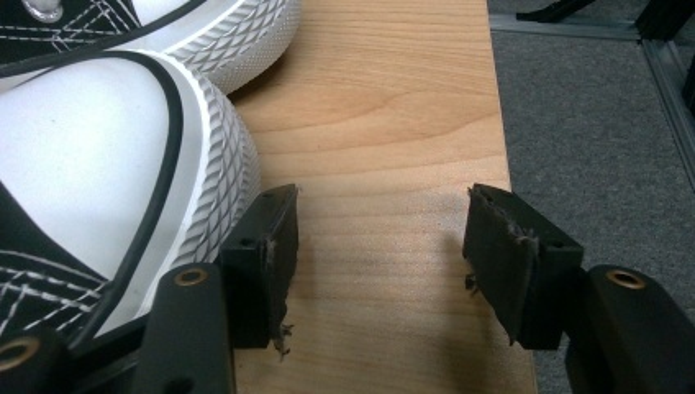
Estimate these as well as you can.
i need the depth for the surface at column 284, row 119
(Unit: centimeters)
13.8 cm
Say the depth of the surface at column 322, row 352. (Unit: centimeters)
9.6 cm
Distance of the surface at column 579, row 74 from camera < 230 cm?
Yes
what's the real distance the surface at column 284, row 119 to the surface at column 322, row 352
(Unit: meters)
0.085 m
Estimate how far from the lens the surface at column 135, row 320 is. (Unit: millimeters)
61 mm
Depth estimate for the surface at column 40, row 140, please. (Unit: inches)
2.8 in
